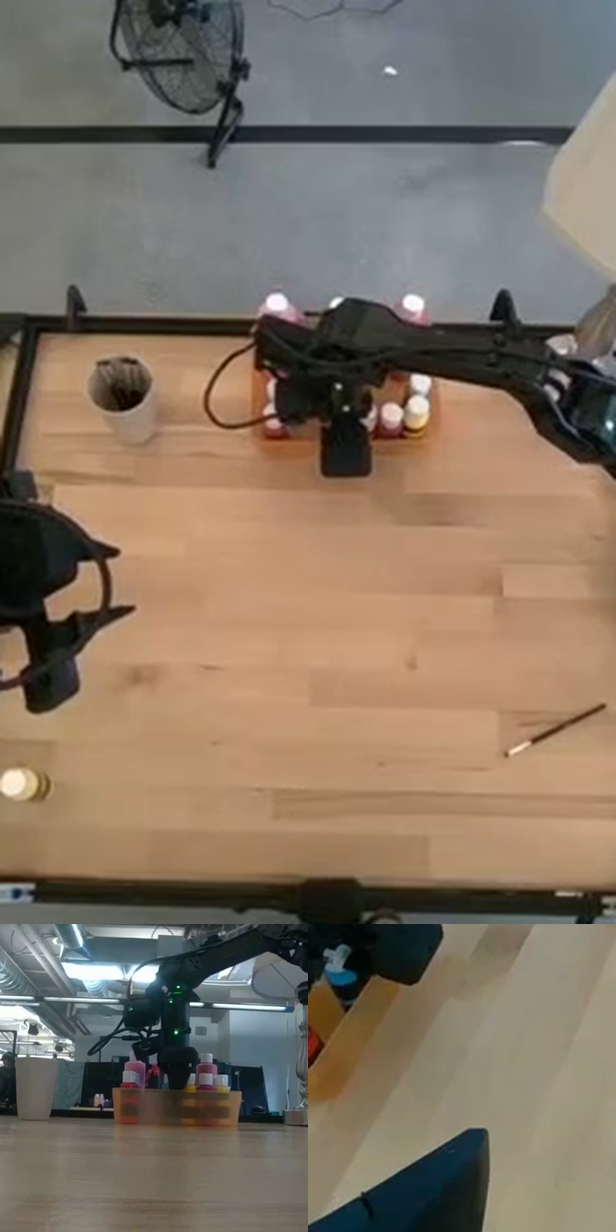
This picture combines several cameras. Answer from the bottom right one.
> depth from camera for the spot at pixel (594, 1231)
The spot at pixel (594, 1231) sits about 44.4 cm away.
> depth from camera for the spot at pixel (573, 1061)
The spot at pixel (573, 1061) sits about 52.0 cm away.
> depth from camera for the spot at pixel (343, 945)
The spot at pixel (343, 945) sits about 46.8 cm away.
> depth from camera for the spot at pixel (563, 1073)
The spot at pixel (563, 1073) sits about 51.6 cm away.
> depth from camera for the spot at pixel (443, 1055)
The spot at pixel (443, 1055) sits about 54.9 cm away.
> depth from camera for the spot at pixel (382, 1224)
The spot at pixel (382, 1224) sits about 7.0 cm away.
